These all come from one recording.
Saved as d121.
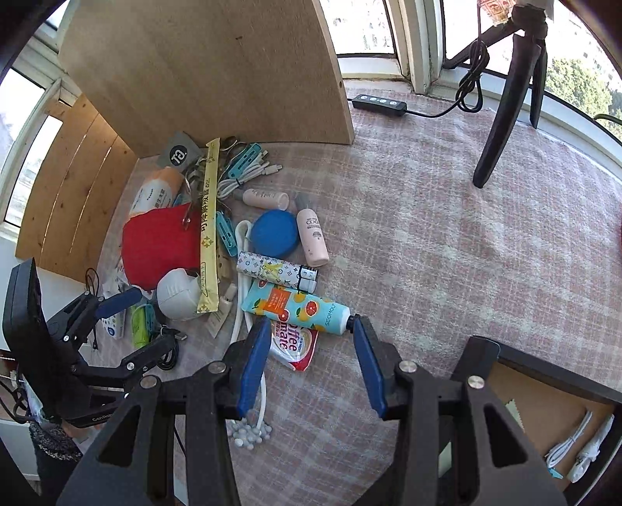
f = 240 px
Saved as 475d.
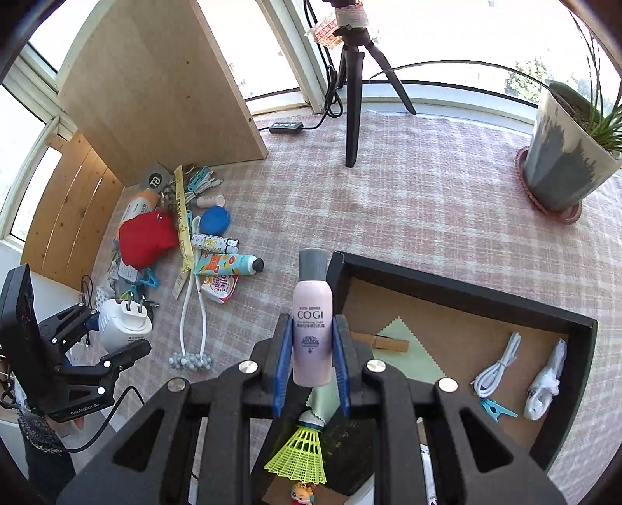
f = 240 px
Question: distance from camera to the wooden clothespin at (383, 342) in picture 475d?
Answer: 21.5 centimeters.

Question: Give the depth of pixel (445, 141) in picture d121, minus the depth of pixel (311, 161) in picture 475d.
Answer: -12.7 centimeters.

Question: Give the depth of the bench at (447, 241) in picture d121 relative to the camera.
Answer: 19.0 centimeters.

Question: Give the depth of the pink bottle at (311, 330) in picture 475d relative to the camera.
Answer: 11.3 centimeters.

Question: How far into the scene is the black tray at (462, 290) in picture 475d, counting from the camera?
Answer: 17.8 centimeters.

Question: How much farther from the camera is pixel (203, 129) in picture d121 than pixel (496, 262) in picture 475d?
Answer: 8.9 centimeters.

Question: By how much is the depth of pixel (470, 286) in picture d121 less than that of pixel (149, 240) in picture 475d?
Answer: 16.2 centimeters.

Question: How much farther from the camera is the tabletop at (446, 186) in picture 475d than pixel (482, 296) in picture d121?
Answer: 9.1 centimeters.

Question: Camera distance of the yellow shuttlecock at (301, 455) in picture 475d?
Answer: 16.6 centimeters.

